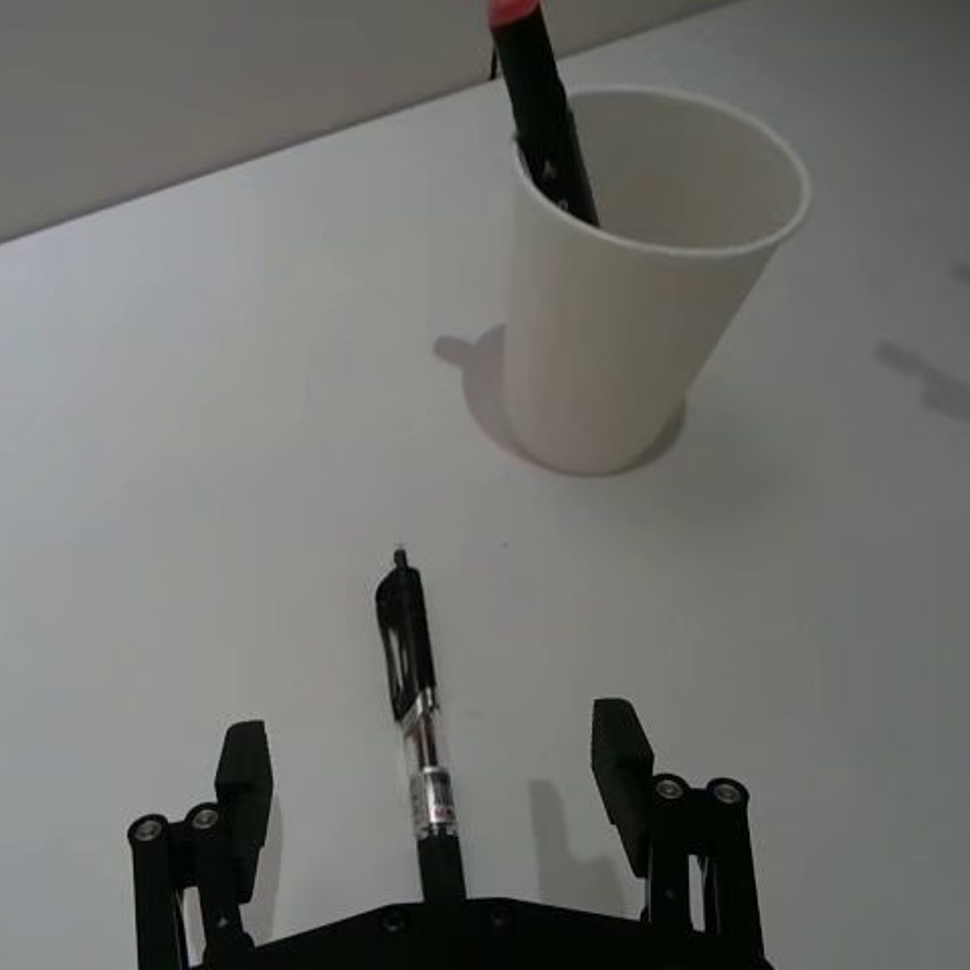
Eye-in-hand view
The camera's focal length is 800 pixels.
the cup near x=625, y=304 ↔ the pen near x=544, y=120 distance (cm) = 6
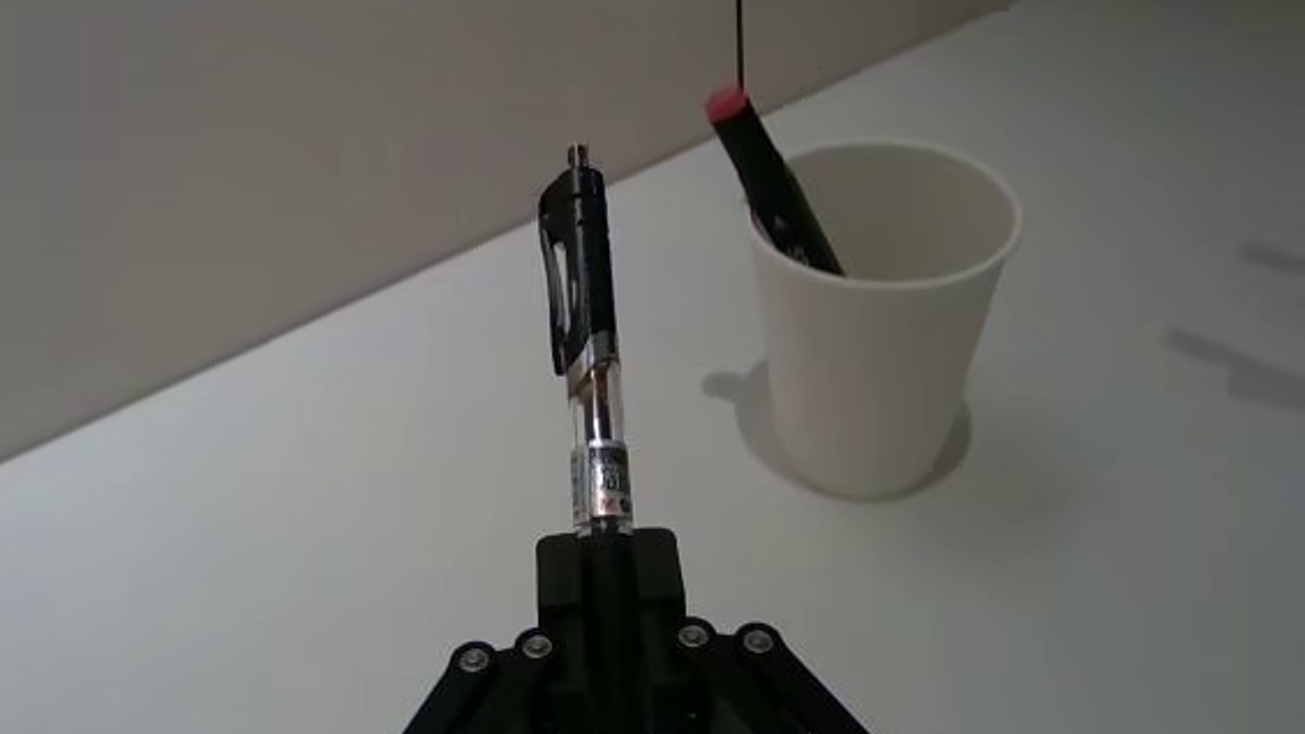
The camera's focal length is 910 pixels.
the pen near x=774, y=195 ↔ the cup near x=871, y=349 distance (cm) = 6
